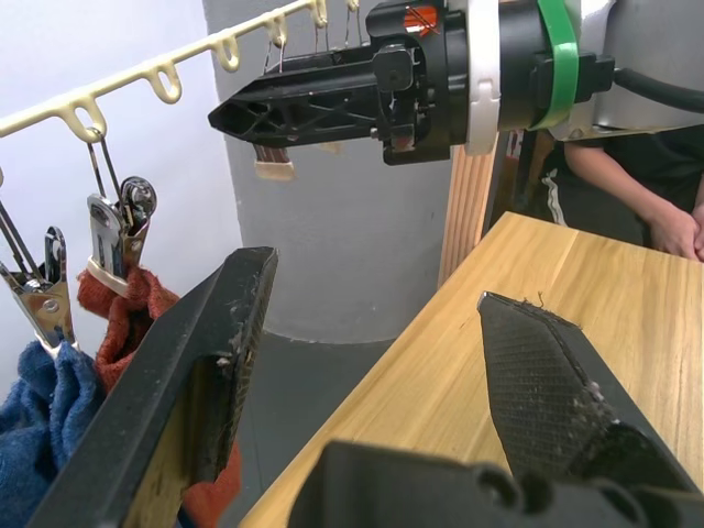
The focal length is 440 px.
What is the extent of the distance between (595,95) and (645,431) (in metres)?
0.143

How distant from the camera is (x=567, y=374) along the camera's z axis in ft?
0.229

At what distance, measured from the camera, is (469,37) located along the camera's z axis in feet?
0.485

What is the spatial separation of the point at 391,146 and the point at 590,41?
0.261 feet

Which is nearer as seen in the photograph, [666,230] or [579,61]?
[579,61]

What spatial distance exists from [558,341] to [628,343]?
370mm

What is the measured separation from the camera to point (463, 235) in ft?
1.824

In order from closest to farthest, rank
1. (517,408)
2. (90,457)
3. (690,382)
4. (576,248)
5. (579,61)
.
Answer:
1. (90,457)
2. (517,408)
3. (579,61)
4. (690,382)
5. (576,248)

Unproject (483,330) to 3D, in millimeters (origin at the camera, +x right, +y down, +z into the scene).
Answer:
(32, 16, 103)

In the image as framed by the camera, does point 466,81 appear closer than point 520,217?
Yes

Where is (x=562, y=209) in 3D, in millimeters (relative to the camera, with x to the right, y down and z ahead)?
(465, -117, 946)

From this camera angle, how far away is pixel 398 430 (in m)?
0.348

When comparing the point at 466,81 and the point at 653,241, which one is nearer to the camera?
the point at 466,81

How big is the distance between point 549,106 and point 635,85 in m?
0.028

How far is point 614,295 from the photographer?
16.67 inches

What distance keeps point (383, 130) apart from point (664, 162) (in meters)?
0.986

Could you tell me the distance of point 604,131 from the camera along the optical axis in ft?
0.567

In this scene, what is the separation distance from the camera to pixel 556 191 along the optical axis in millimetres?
938

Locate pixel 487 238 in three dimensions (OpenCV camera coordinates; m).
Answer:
(0.170, -0.031, 0.536)

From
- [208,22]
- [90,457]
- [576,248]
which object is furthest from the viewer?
[208,22]

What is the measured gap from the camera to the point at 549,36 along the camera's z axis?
0.475ft

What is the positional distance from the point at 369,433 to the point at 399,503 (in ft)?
1.083

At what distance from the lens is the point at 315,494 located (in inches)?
1.78
